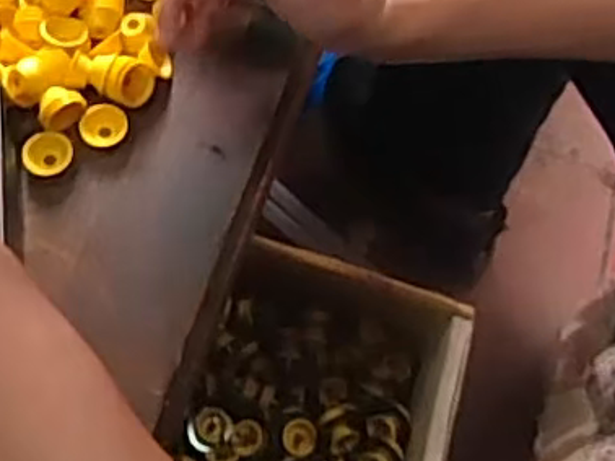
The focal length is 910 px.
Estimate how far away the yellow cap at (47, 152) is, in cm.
46.8
